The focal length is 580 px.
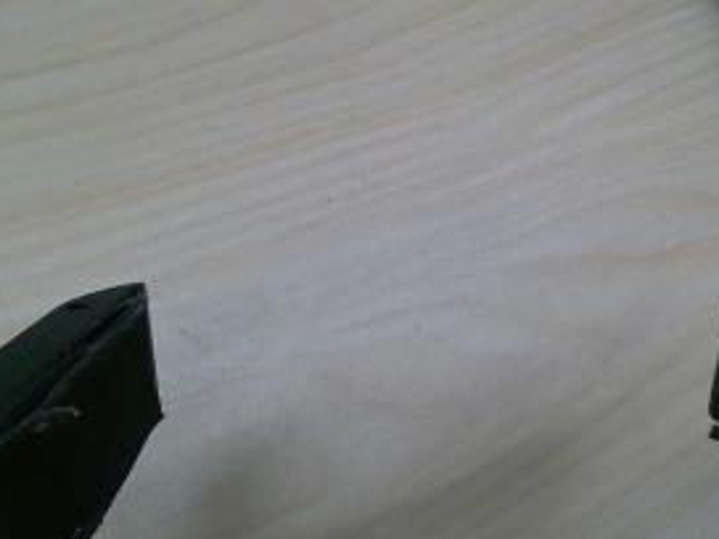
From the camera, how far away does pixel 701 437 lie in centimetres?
12.0

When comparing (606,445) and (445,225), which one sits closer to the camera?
(606,445)

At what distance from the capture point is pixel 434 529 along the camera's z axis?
113 mm

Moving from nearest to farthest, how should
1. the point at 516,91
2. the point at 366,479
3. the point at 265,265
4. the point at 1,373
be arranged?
the point at 1,373
the point at 366,479
the point at 265,265
the point at 516,91

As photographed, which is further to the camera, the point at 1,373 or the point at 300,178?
the point at 300,178

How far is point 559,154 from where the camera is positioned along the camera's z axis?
0.506 ft

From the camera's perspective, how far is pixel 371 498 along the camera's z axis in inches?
4.54

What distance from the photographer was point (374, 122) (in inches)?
6.27

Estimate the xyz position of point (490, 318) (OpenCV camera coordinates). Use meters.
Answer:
(0.031, 0.011, 0.133)

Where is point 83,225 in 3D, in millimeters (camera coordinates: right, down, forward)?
(-68, -11, 145)

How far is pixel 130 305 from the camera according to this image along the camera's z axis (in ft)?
0.275

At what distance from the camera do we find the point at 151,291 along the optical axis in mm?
137

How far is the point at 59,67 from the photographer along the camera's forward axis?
0.170 m

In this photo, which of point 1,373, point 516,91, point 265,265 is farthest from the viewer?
point 516,91

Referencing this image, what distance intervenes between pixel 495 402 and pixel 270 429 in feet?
0.160

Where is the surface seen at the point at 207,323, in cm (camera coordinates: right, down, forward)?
(-3.5, 1.2, 13.3)

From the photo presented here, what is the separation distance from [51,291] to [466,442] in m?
0.101

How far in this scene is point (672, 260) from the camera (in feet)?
0.457

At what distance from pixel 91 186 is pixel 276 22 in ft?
0.246

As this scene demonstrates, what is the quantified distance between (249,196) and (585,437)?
3.86 inches

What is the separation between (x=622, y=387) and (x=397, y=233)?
63 millimetres

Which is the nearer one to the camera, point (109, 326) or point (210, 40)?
point (109, 326)
